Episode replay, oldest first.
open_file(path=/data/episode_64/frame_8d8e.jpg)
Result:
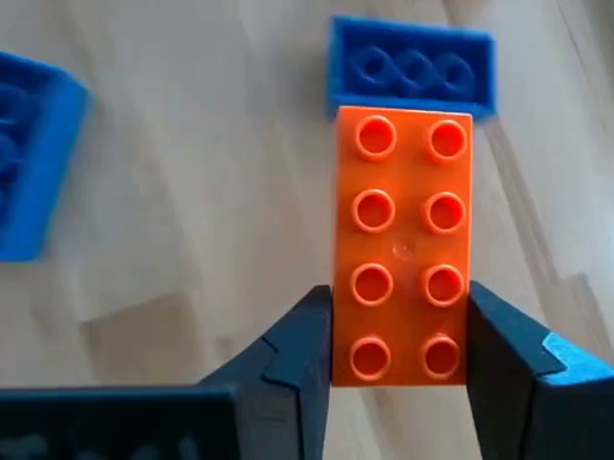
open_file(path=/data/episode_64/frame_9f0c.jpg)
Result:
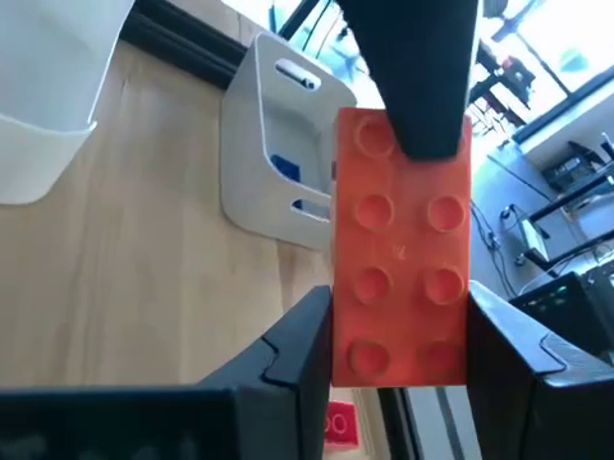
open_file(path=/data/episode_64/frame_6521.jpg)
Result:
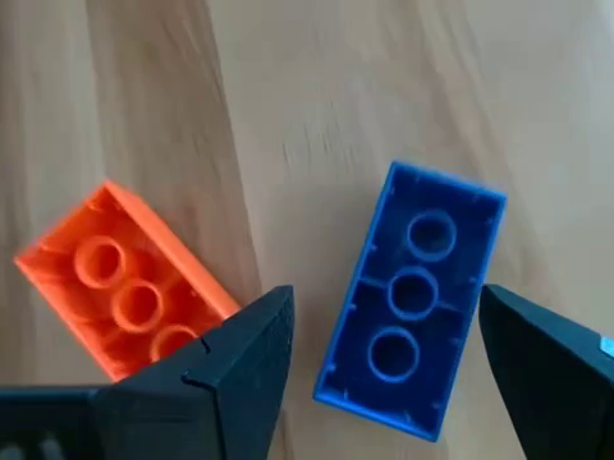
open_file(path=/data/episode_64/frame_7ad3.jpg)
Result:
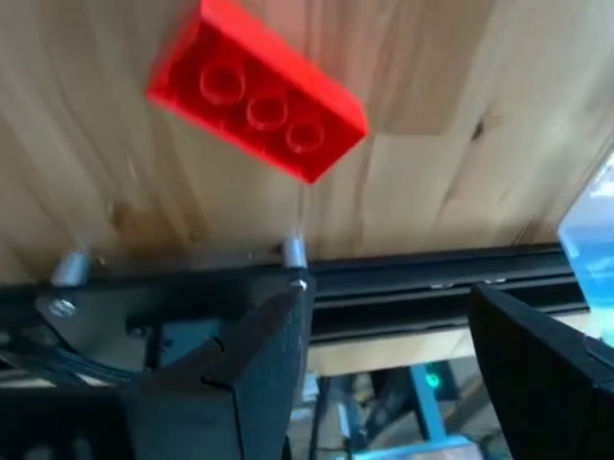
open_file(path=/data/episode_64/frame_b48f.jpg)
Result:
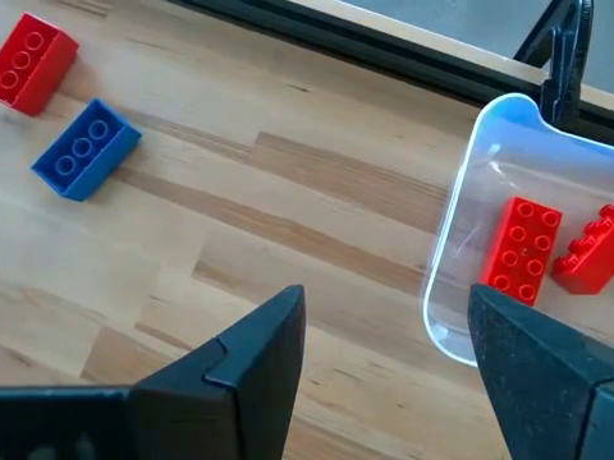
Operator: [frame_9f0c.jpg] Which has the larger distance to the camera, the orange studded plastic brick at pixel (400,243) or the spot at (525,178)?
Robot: The spot at (525,178)
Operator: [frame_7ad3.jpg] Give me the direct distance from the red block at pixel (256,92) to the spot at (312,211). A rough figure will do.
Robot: 0.09 metres
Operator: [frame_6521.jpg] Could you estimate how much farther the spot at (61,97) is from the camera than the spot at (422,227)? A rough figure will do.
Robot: 0.04 metres
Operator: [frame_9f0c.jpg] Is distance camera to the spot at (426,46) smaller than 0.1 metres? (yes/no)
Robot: Yes
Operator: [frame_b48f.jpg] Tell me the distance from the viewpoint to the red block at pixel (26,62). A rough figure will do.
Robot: 0.32 metres
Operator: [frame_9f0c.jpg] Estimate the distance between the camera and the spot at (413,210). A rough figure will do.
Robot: 0.09 metres
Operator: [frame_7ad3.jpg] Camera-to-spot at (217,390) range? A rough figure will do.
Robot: 0.06 metres
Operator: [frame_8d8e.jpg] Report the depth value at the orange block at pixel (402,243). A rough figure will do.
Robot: 0.09 metres
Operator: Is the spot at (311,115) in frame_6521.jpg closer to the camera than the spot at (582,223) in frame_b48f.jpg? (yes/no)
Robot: Yes
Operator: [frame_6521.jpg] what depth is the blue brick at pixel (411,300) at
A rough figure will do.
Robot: 0.11 metres
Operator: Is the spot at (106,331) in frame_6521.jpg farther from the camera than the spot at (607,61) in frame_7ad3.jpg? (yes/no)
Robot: No
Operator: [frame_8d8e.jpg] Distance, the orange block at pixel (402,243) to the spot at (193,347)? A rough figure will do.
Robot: 0.11 metres
